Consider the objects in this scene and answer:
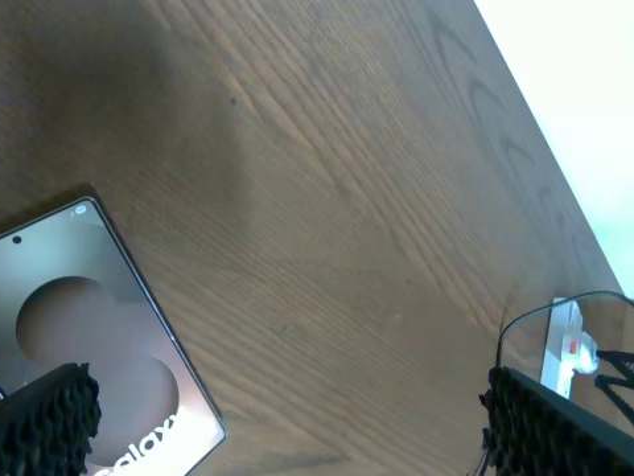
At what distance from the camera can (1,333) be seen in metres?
0.184

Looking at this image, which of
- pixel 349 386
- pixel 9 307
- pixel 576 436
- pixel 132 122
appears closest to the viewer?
pixel 576 436

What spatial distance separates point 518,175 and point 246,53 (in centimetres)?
45.6

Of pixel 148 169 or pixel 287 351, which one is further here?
pixel 287 351

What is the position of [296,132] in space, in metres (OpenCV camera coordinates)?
(-0.016, -0.078, 0.317)

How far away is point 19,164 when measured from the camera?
19.4 cm

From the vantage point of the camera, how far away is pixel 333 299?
33.8 centimetres

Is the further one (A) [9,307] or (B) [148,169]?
(B) [148,169]

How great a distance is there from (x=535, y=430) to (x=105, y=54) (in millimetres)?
248

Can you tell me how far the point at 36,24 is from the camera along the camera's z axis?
0.201 meters

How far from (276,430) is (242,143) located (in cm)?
19.7

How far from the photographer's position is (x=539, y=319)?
2.104 feet

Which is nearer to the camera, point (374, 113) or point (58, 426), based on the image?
point (58, 426)

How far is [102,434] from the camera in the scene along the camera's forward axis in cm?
21.2

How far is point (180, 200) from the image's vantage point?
0.251 m

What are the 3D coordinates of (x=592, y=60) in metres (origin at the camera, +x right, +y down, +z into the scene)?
(0.345, -0.223, 0.549)

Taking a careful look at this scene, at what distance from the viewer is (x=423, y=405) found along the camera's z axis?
0.421 metres

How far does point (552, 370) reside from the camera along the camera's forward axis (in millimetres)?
631

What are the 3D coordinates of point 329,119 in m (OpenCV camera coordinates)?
(0.009, -0.094, 0.342)

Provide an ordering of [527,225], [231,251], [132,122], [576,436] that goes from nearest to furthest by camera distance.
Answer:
[576,436], [132,122], [231,251], [527,225]

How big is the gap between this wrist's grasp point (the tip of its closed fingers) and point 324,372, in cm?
24.3

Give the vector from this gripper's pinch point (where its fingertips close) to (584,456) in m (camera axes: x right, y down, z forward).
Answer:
(0.048, 0.002, -0.024)

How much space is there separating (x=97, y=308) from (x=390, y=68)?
32.5 cm

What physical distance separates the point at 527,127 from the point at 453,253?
11.53 inches

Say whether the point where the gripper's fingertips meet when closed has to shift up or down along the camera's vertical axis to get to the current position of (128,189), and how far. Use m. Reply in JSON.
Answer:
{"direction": "up", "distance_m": 0.060}

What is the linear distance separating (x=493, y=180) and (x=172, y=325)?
448 millimetres

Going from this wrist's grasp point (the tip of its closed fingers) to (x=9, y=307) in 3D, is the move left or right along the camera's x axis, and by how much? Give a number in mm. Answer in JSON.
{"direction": "left", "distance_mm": 133}
